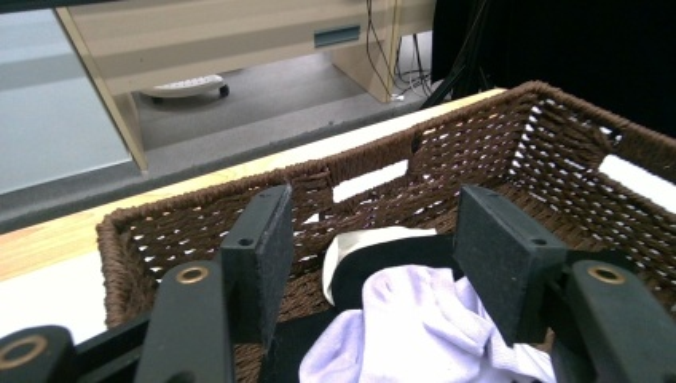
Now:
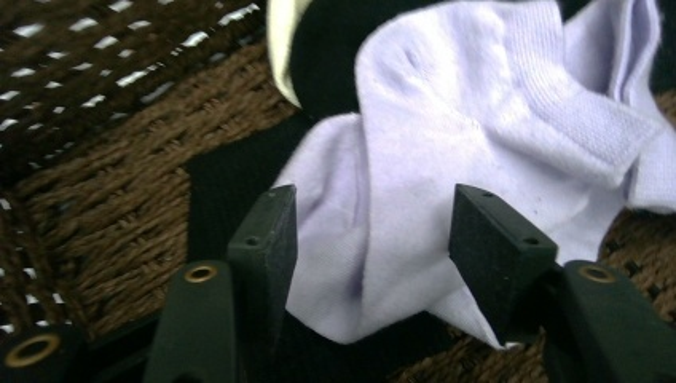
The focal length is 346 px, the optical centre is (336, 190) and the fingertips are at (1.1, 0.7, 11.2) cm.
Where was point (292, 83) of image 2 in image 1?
[331, 293]
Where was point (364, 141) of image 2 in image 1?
[364, 324]
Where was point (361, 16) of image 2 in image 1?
[367, 266]
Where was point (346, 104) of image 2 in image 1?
[356, 305]
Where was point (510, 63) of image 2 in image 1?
[433, 294]
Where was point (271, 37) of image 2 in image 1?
[324, 270]
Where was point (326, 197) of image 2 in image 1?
[341, 351]
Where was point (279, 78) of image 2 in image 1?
[325, 290]
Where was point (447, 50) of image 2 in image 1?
[405, 285]
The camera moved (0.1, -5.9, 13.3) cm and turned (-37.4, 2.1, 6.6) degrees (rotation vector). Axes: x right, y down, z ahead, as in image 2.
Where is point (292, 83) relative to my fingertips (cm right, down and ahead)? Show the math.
In image 1: (331, 293)
Lens distortion: small
With the camera's turn undone = (331, 293) rotated by (37.4, -2.1, -6.6) degrees = (316, 60)
Shift in x = 316 - 292 = 24 px
Pixels from centre = 316 - 336 = -20 px
Depth = (focal length * move right - pixels from centre * move ahead) / shift = (346 * 0.1 - (-20) * 13.3) / 24 = (34.6 - (-266)) / 24 = 300.6 / 24 = 12.5 cm
Right of the camera = (x - centre x) * depth / focal length = (292 - 336) * 12.5 / 346 = -1.6 cm
Down from the camera = (y - centre y) * depth / focal length = (83 - 190) * 12.5 / 346 = -3.9 cm
From the fingertips = (right, down, depth) - fingertips = (-1.6, -3.9, 12.5) - (1.1, 0.7, 11.2) = (-2.7, -4.6, 1.3) cm
If I closed now, would that point be between the fingertips? no
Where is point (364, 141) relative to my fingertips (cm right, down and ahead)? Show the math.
In image 1: (364, 324)
Lens distortion: small
With the camera's turn undone = (364, 324) rotated by (37.4, -2.1, -6.6) degrees = (352, 86)
Shift in y = 86 - 141 = -55 px
Pixels from centre = 86 - 190 = -104 px
Depth = (focal length * move down - pixels from centre * move ahead) / shift = (346 * (-5.9) - (-104) * 13.3) / (-55) = (-2041.4 - (-1383.2)) / (-55) = -658.2 / (-55) = 12.0 cm
Right of the camera = (x - centre x) * depth / focal length = (364 - 336) * 12.0 / 346 = 1.0 cm
Down from the camera = (y - centre y) * depth / focal length = (141 - 190) * 12.0 / 346 = -1.7 cm
From the fingertips = (right, down, depth) - fingertips = (1.0, -1.7, 12.0) - (1.1, 0.7, 11.2) = (-0.1, -2.4, 0.8) cm
If I closed now, would that point be between the fingertips? no
